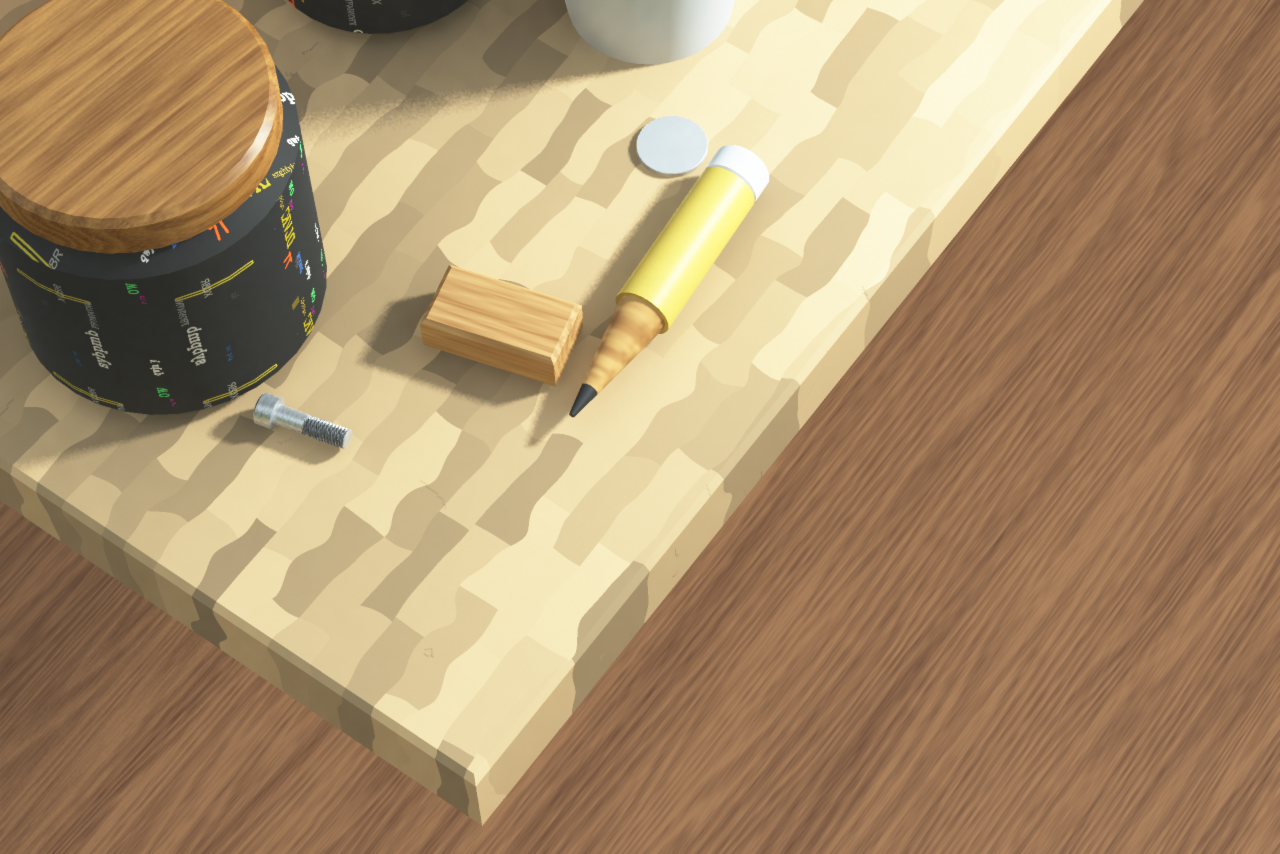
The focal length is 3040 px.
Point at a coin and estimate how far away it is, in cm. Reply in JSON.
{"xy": [671, 146], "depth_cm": 89.6}
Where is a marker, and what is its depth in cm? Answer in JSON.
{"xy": [676, 263], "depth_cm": 85.7}
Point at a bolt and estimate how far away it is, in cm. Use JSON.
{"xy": [298, 421], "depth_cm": 84.4}
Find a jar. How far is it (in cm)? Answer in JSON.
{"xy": [154, 202], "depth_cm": 77.7}
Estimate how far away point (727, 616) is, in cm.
160.1
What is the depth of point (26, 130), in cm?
79.0
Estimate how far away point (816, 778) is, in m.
1.553
